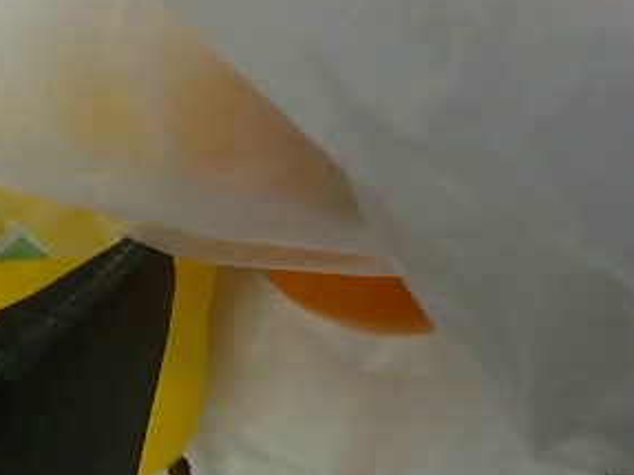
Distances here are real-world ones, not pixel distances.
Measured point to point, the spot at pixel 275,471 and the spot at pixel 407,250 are 0.059 meters apart.
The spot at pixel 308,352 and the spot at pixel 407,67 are 0.068 meters apart.
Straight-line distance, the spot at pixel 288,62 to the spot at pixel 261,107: 0.012 meters.
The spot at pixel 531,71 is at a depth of 0.182 meters.
